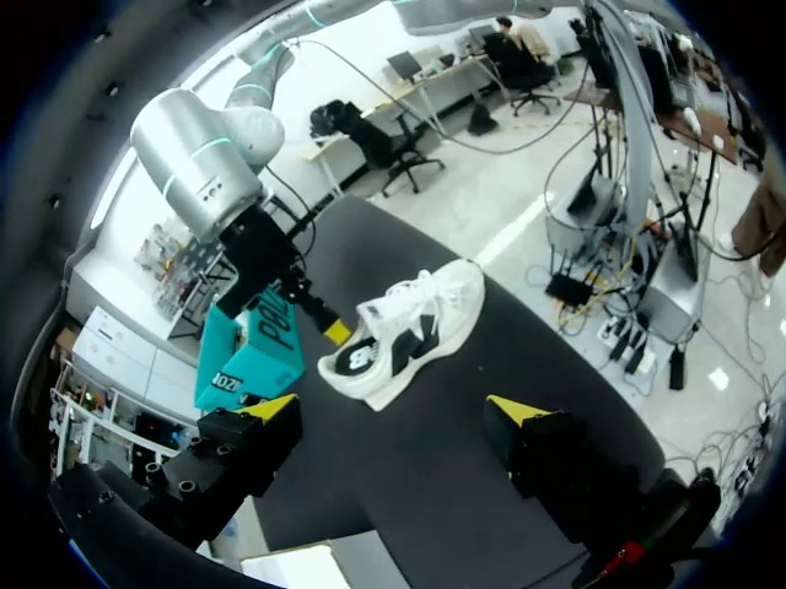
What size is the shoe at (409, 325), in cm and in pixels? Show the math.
True span ≈ 28.2 cm
Edge pixels: (333, 386), (481, 270)
Span in the image = √((481 − 333)² + (386 − 270)²) = 188 px
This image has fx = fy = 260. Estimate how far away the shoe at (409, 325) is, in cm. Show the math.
Depth = focal length × true span / span in the image = 260 × 28.2 / 188 = 39.0 cm
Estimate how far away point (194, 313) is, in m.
2.94
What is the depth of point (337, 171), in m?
2.93
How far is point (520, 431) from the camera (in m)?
0.07
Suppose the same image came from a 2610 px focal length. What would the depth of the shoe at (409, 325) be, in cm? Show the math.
Depth = focal length × true span / span in the image = 2610 × 28.2 / 188 = 391.5 cm
